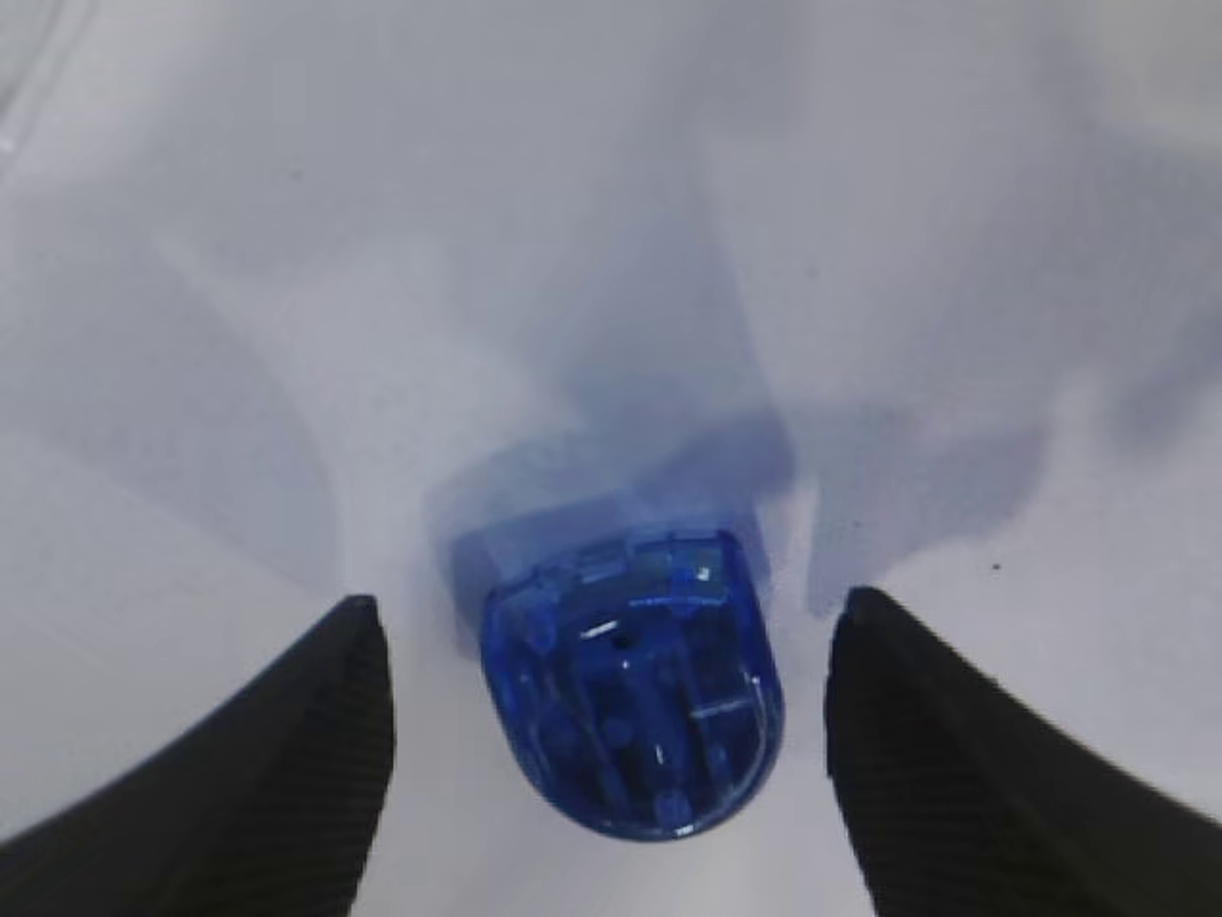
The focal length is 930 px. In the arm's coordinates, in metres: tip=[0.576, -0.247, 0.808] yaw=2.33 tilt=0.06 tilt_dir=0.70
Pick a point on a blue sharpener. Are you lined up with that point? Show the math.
Blue sharpener: at (631, 677)
Going straight down, the gripper lands at: (605, 619)
Gap right in the image: about 0.003 m
Gap up in the image: about -0.007 m
Image right, in the arm's axes = (cos(yaw), sin(yaw)) = (cos(2.33), sin(2.33)) = (-0.688, 0.725)
Image up, in the arm's axes = (-sin(yaw), cos(yaw)) = (-0.725, -0.688)
Move = gap right * image right + gap up * image up = 0.003 * (-0.688, 0.725) + (-0.007) * (-0.725, -0.688) = (0.003, 0.007) m
Goal = tip + move = (0.576, -0.247) + (0.003, 0.007) = (0.579, -0.240) m
Distance to move = sqrt(0.003^2 + 0.007^2) = 0.008 m
Lined up (within 0.02 m)? 0.008 < 0.02, so yes
